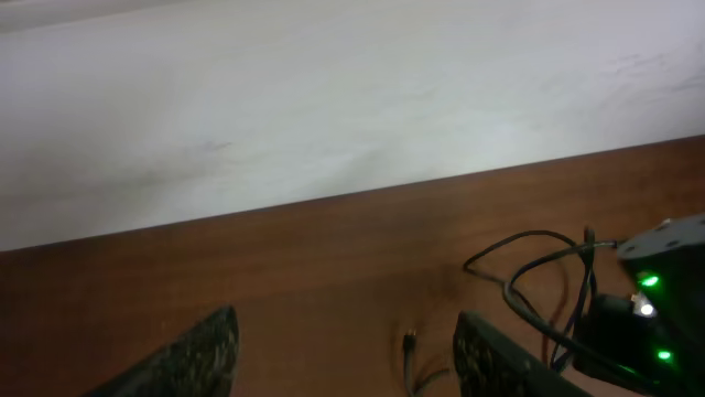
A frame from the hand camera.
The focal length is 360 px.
For this image, determine the depth of pixel 130,115. In inches, please. Roughly is fine. Just the number.
Answer: 16
Locate a plain off-white wall with one point.
Answer: 332,100
